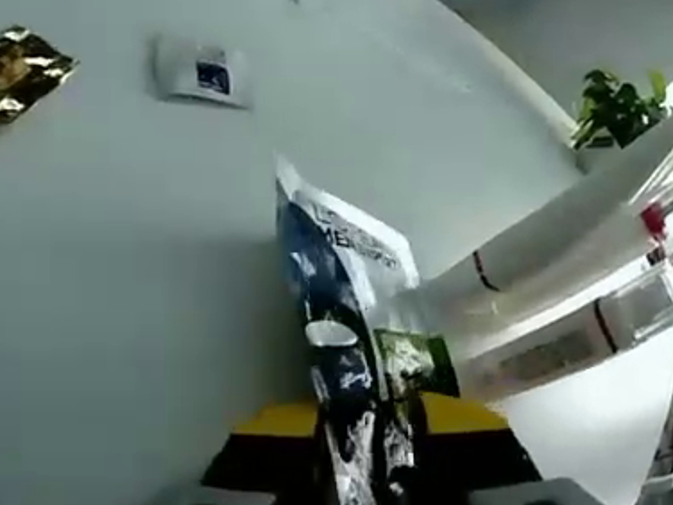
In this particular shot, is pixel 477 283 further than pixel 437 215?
No

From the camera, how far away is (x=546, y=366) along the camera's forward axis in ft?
0.533

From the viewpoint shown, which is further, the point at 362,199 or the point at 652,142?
the point at 362,199

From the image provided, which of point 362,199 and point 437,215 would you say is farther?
point 437,215

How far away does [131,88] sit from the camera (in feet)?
0.523

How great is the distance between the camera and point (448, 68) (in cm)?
48.4

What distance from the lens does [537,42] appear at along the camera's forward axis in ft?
7.270

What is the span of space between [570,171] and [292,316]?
2.481 feet

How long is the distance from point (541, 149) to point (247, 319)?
63.5cm

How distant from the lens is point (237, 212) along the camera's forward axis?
6.45 inches

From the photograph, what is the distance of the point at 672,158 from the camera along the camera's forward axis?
0.111 meters

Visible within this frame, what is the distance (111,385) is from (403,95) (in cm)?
33.2

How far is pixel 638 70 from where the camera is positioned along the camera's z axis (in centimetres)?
166.2

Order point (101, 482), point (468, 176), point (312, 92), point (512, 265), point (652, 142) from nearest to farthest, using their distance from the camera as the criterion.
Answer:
point (101, 482) → point (652, 142) → point (512, 265) → point (312, 92) → point (468, 176)

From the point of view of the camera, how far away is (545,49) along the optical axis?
218.1cm

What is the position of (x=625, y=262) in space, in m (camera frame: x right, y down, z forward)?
(0.168, 0.009, 0.174)

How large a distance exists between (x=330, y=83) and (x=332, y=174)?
0.099 meters

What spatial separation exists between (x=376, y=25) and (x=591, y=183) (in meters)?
0.377

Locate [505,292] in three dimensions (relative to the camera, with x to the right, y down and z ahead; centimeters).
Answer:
(9.3, 2.3, 19.3)

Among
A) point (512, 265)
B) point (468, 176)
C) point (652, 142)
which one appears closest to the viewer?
point (652, 142)

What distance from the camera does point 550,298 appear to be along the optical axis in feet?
0.698

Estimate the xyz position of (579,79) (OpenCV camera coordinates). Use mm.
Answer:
(1662, -1179, 2014)

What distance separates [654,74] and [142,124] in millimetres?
1156
